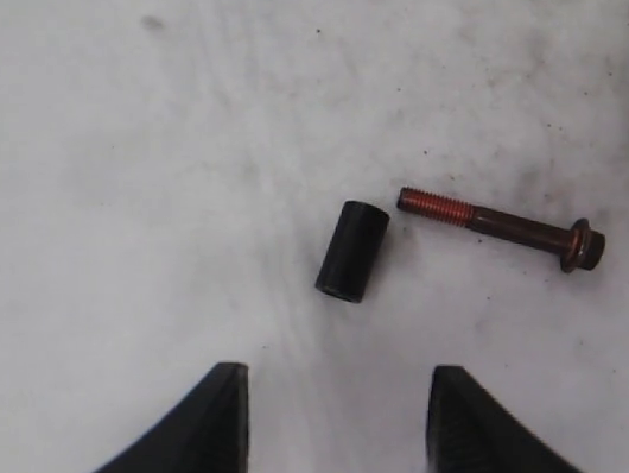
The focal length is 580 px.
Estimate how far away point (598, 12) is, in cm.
23.7
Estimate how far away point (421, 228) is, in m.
0.22
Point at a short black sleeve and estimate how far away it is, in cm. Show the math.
Pixel: (353, 252)
Opposite edges: (336, 297), (370, 204)
Apparent size = √((370 - 336)² + (297 - 204)²) = 99 px
Actual size ≈ 3.5 cm
Distance = focal length × actual size / apparent size = 580 × 3.5 / 99 = 20.5 cm
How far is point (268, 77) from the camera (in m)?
0.23
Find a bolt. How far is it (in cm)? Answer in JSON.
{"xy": [499, 227], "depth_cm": 21.1}
